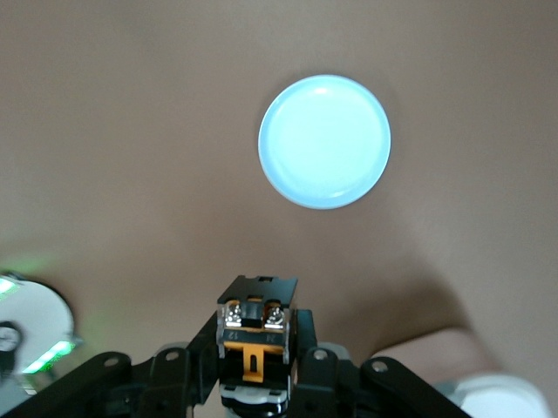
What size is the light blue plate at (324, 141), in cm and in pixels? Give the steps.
True span: about 18.8 cm
Edge pixels: (324, 75), (324, 208)
Apparent span = 208 - 75 = 133 px
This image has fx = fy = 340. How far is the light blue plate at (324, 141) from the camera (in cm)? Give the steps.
Depth = focal length * true span / apparent span = 340 * 18.8 / 133 = 48.1 cm
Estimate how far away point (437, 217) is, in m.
0.51
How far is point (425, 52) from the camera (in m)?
0.45
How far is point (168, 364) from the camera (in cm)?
11.3
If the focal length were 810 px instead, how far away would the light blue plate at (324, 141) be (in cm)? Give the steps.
Depth = focal length * true span / apparent span = 810 * 18.8 / 133 = 114.5 cm
